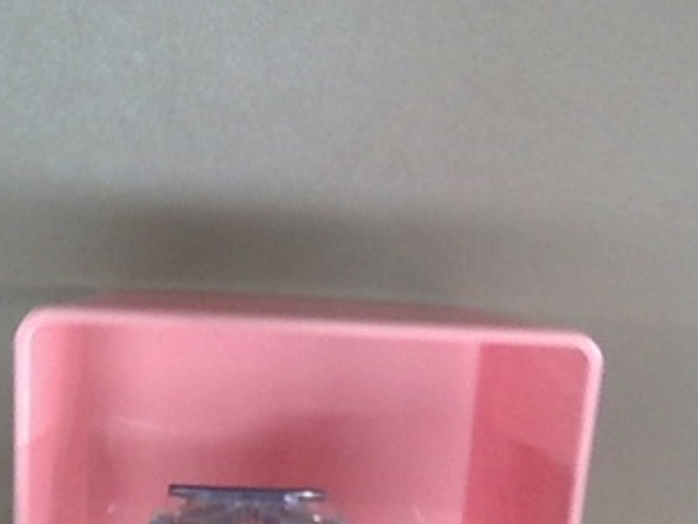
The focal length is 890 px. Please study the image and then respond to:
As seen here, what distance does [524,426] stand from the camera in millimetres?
264

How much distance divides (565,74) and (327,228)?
0.09 meters

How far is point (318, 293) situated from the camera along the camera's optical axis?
0.29 m

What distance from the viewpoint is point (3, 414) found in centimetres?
27.5

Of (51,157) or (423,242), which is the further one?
(423,242)

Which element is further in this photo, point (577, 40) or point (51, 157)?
point (577, 40)

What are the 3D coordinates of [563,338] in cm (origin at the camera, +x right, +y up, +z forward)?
(5.5, -2.0, 23.2)

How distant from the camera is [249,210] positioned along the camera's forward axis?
0.918ft

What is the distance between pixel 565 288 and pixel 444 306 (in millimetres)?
42

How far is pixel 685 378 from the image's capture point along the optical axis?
0.31m

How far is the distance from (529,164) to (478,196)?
0.065ft

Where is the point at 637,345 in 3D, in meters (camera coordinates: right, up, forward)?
(0.099, -0.029, 0.309)

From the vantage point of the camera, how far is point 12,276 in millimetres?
270

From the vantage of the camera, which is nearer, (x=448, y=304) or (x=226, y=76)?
(x=226, y=76)

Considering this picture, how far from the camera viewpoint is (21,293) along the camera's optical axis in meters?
0.27

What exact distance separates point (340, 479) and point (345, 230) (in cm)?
8.2

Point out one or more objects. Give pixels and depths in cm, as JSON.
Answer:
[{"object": "pink box", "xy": [529, 412], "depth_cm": 26.1}]

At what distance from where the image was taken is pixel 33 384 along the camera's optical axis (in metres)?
0.21
